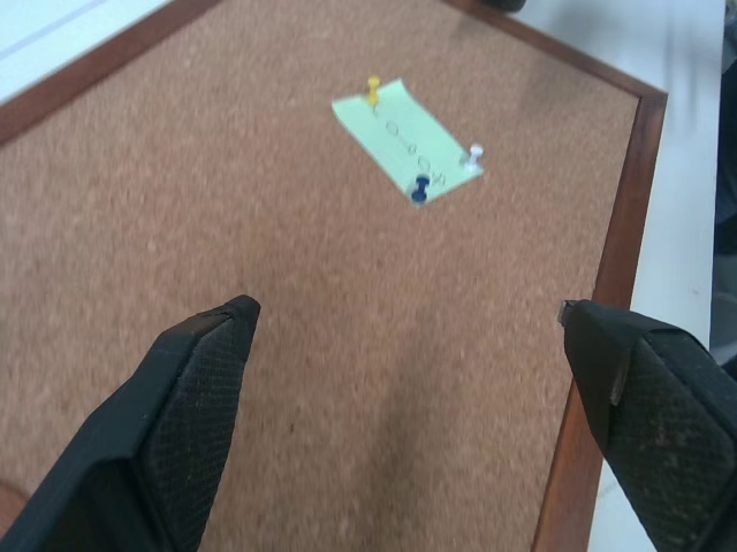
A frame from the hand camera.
[request] Estimate depth: the surface at 247,514.
A) 0.314 m B) 0.146 m C) 0.214 m
[reply] B
[request] What is the distance between the camera and the surface at 359,351?
A) 0.569 m B) 0.103 m C) 0.182 m D) 0.322 m
[reply] C
[request] Estimate how far from the lens the surface at 351,116 is.
A) 0.251 m B) 0.448 m
[reply] A
